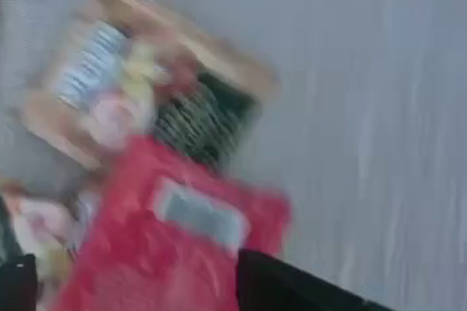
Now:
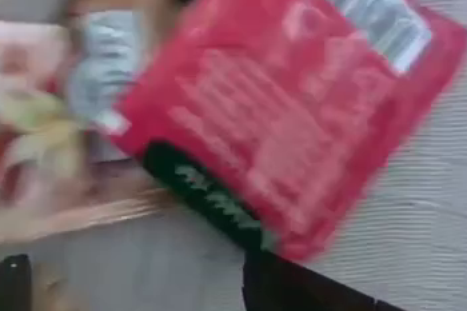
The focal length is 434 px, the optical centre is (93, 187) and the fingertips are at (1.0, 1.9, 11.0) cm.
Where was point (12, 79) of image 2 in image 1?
[36, 231]
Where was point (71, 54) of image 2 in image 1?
[70, 221]
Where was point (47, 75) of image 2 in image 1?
[56, 232]
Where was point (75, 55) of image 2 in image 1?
[73, 222]
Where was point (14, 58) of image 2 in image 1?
[38, 220]
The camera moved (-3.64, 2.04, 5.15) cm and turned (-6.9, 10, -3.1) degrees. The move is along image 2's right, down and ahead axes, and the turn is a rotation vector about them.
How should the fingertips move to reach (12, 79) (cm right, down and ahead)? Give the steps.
In image 1: (36, 231)
Lens distortion: small
Corrected for the turn = (36, 231) rotated by (6.9, -10, 3.1) degrees = (-44, 174)
Shift in y = 174 - 79 = 95 px
Pixels from centre = 174 - 187 = -13 px
Depth = (focal length × move down - pixels from centre × move ahead) / shift = (434 × 2.04 - (-13) × 5.15) / 95 = (885.36 - (-66.95)) / 95 = 952.31 / 95 = 10.0 cm
Right of the camera = (x - centre x) × depth / focal length = (12 - 93) × 10.0 / 434 = -1.9 cm
Down from the camera = (y - centre y) × depth / focal length = (79 - 187) × 10.0 / 434 = -2.5 cm
From the fingertips = (right, down, depth) - fingertips = (-1.9, -2.5, 10.0) - (1.0, 1.9, 11.0) = (-2.9, -4.4, -1.0) cm
Between the fingers? no
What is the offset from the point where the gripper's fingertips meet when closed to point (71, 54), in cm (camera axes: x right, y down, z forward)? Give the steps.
In image 1: (70, 221)
Lens distortion: small
Corrected for the turn = (70, 221) rotated by (6.9, -10, 3.1) degrees = (-8, 165)
Shift in y = 165 - 54 = 111 px
Pixels from centre = 165 - 187 = -22 px
Depth = (focal length × move down - pixels from centre × move ahead) / shift = (434 × 2.04 - (-22) × 5.15) / 111 = (885.36 - (-113.3)) / 111 = 998.66 / 111 = 9.0 cm
Right of the camera = (x - centre x) × depth / focal length = (71 - 93) × 9.0 / 434 = -0.5 cm
Down from the camera = (y - centre y) × depth / focal length = (54 - 187) × 9.0 / 434 = -2.8 cm
From the fingertips = (right, down, depth) - fingertips = (-0.5, -2.8, 9.0) - (1.0, 1.9, 11.0) = (-1.5, -4.7, -2.0) cm
Between the fingers? no
